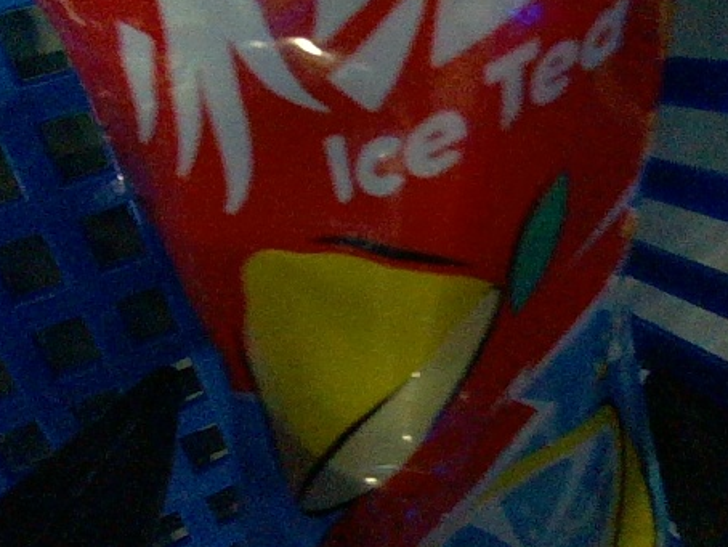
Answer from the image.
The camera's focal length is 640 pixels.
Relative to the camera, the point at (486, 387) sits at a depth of 2.7 inches.
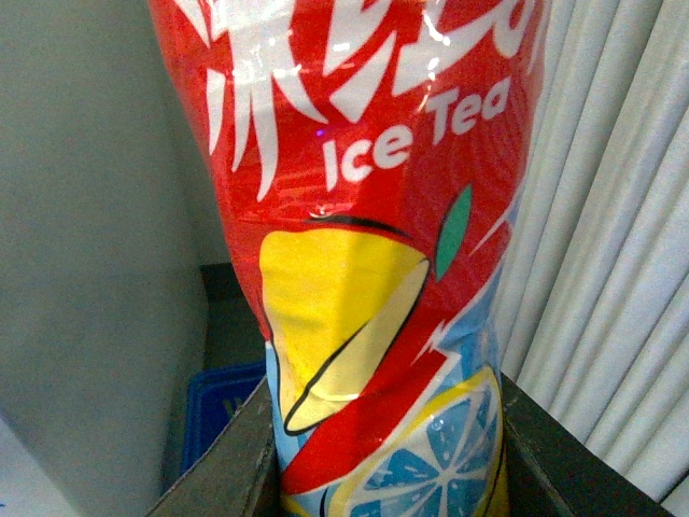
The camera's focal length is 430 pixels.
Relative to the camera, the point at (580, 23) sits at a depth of 13.8 inches.
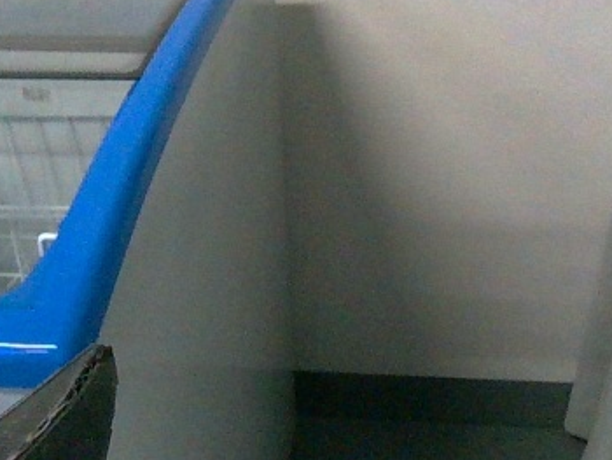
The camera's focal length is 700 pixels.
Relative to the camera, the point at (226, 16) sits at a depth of 22.1 inches.
